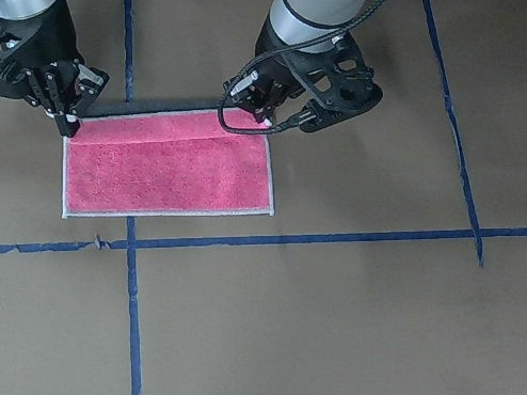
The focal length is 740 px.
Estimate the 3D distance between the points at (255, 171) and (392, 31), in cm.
27.8
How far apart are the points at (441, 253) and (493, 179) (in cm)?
12.2
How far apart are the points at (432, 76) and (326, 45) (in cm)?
31.8
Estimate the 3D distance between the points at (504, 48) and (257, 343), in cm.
51.3
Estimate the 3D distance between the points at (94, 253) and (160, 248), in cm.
7.5
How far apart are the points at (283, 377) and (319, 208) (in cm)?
19.9
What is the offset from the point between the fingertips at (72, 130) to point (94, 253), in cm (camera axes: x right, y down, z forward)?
2.7, 13.8, -1.2
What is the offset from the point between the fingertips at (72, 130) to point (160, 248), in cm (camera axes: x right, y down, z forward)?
10.1, 13.3, -0.2
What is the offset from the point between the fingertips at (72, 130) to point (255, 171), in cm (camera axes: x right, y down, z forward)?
21.2, 4.7, 3.7
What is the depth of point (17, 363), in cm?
77.7
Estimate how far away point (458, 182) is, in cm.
88.4
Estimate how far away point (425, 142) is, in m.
0.90
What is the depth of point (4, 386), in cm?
76.9
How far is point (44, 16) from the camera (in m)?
0.68
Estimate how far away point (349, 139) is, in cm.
90.5
